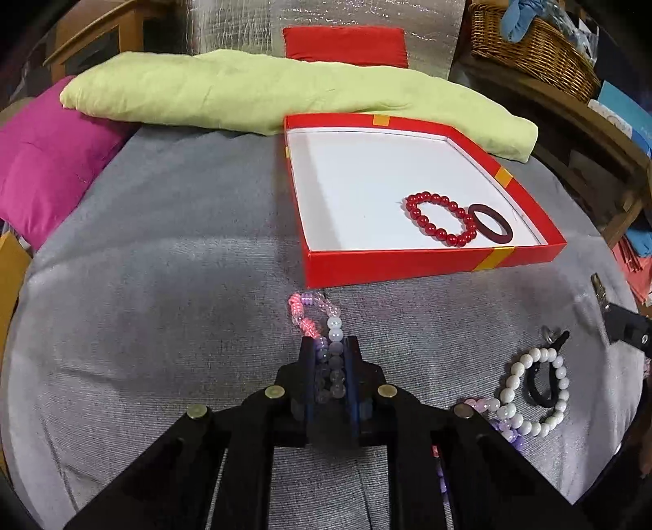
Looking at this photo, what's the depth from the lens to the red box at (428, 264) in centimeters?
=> 14.6 centimeters
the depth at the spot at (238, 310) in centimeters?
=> 13.9 centimeters
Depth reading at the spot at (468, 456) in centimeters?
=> 4.6 centimeters
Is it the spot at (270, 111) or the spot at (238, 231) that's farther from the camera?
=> the spot at (270, 111)
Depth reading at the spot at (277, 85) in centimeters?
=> 25.3 centimeters
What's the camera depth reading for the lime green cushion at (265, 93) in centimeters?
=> 25.0 centimeters
